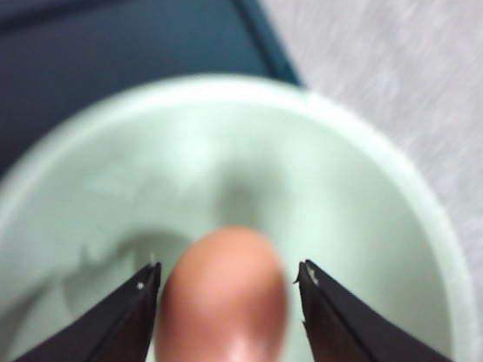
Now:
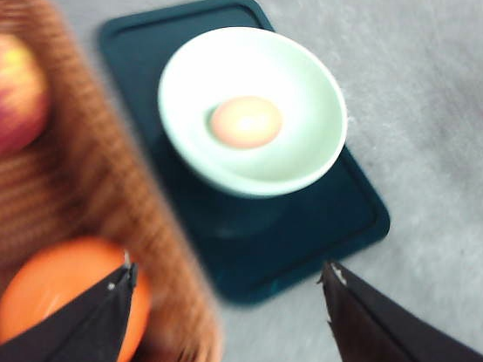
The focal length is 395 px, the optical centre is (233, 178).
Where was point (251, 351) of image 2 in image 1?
out of view
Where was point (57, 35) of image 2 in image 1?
out of view
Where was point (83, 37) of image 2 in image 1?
out of view
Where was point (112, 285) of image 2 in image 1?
on the gripper
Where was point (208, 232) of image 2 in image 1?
out of view
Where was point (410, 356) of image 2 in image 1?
on the gripper
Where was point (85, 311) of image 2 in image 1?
on the gripper
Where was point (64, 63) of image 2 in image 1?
out of view
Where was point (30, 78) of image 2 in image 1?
out of view
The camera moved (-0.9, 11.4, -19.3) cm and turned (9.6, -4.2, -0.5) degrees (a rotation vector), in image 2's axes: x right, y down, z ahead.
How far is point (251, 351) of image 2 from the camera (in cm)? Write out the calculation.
Same point in image 1: out of view, so can't triangulate
Estimated depth ≈ 27.8 cm
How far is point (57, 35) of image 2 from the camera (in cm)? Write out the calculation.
Same point in image 1: out of view, so can't triangulate
Estimated depth ≈ 26.6 cm
